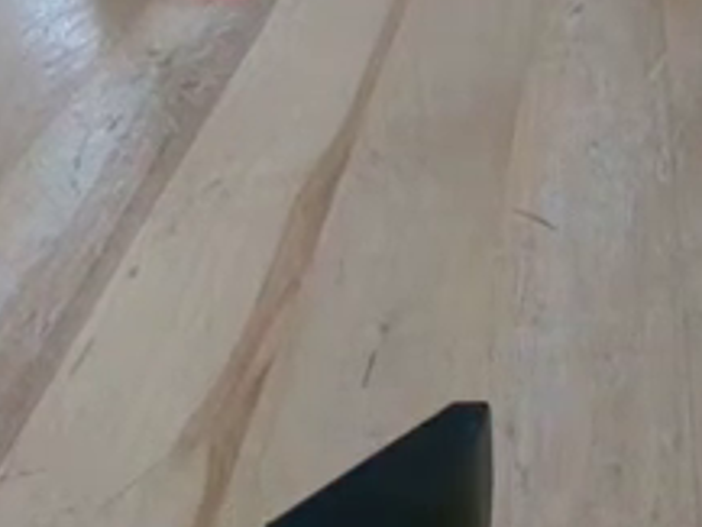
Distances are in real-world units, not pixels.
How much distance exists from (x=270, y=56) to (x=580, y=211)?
137mm

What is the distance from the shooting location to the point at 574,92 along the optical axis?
331 mm

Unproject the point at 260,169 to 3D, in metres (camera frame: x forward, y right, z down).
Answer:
(0.315, -0.024, -0.027)

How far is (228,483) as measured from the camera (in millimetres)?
223

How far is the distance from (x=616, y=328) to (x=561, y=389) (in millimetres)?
24

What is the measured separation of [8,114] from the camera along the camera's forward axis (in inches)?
14.06

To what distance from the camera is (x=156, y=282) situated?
0.28 m

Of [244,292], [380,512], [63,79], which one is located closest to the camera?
[380,512]

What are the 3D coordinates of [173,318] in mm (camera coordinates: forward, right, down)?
(266, -40, 13)

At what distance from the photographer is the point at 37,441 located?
0.791 ft

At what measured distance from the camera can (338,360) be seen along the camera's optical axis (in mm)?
247

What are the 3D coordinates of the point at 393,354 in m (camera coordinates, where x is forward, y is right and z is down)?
(0.246, 0.010, 0.021)

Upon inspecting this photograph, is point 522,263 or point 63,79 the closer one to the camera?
point 522,263

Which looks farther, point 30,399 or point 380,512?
point 30,399

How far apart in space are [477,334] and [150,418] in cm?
7.3

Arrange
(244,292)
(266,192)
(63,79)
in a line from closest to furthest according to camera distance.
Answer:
1. (244,292)
2. (266,192)
3. (63,79)

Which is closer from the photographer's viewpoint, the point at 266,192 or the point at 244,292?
the point at 244,292

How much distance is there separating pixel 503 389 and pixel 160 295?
0.297 feet

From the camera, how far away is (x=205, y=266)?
0.923ft

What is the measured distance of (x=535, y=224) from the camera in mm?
278

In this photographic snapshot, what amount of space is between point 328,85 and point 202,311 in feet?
0.37

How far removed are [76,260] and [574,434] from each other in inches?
5.49

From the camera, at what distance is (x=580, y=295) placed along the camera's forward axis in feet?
0.83
